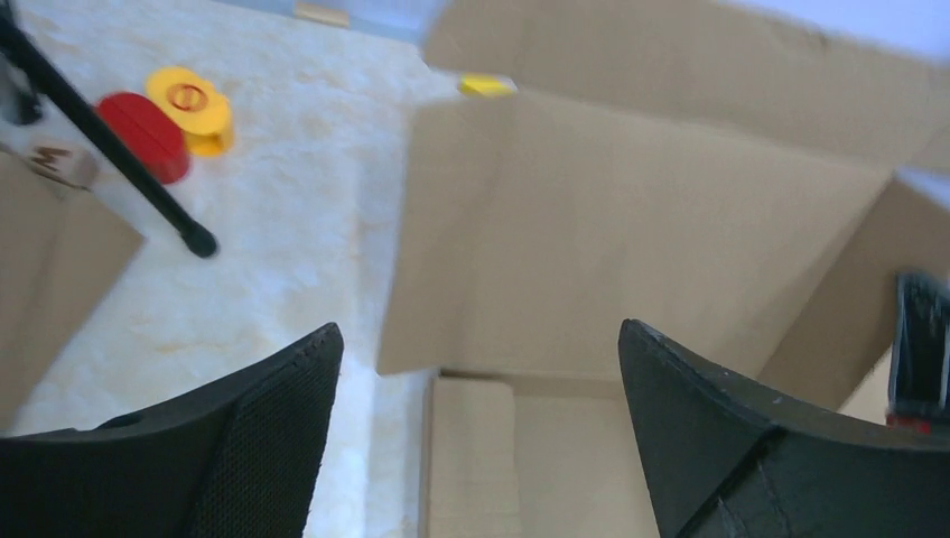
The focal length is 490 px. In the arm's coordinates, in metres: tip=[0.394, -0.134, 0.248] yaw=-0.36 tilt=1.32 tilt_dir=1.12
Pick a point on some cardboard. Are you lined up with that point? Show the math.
Cardboard: at (71, 243)
Spot straight below the gripper: (372, 424)
Error right in the picture ≈ -0.188 m
Error up in the picture ≈ 0.082 m
Picture right, in the arm's axes = (cos(yaw), sin(yaw)) = (cos(-0.36), sin(-0.36)) = (0.936, -0.352)
Picture up, in the arm's axes = (-sin(yaw), cos(yaw)) = (0.352, 0.936)
Move = error right × picture right + error up × picture up = -0.188 × (0.936, -0.352) + 0.082 × (0.352, 0.936) = (-0.147, 0.143) m
Goal = tip + move = (0.394, -0.134) + (-0.147, 0.143) = (0.247, 0.009) m
Distance to move = √((-0.147)² + 0.143²) = 0.205 m
Lined up (within 0.02 m)? 0.205 ≥ 0.02, so no
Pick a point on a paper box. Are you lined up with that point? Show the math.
Paper box: at (671, 191)
Spot straight below the gripper: (372, 424)
Error right in the picture ≈ 0.132 m
Error up in the picture ≈ 0.113 m
Picture right, in the arm's axes = (cos(yaw), sin(yaw)) = (cos(-0.36), sin(-0.36)) = (0.936, -0.352)
Picture up, in the arm's axes = (-sin(yaw), cos(yaw)) = (0.352, 0.936)
Move = error right × picture right + error up × picture up = 0.132 × (0.936, -0.352) + 0.113 × (0.352, 0.936) = (0.163, 0.059) m
Goal = tip + move = (0.394, -0.134) + (0.163, 0.059) = (0.557, -0.075) m
Distance to move = √(0.163² + 0.059²) = 0.173 m
Lined up (within 0.02 m)? 0.173 ≥ 0.02, so no
